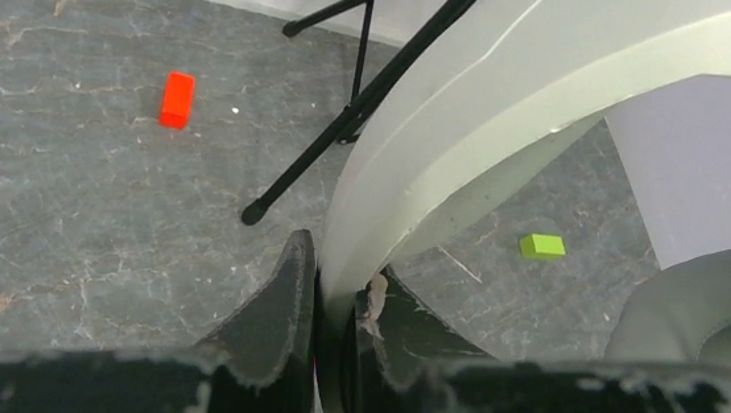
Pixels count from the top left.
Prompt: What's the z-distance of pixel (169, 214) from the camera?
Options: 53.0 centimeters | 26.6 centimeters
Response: 53.0 centimeters

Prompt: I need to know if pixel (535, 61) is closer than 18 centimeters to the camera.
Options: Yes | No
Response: Yes

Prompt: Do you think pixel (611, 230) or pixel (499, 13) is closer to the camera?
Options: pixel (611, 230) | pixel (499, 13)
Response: pixel (499, 13)

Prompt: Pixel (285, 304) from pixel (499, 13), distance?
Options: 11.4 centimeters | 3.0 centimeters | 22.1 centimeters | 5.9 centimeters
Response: 5.9 centimeters

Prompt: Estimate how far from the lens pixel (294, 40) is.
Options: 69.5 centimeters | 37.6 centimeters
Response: 69.5 centimeters

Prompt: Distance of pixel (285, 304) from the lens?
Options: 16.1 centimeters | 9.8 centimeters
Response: 9.8 centimeters

